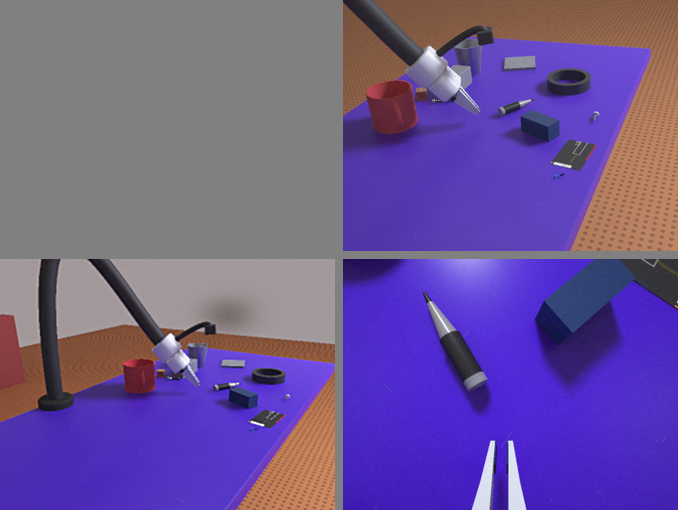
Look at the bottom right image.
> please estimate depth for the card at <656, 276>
7.3 in
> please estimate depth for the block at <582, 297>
5.6 in
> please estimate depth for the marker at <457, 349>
5.7 in
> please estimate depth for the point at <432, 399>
6.2 in
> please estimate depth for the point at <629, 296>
7.1 in
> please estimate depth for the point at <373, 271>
6.4 in
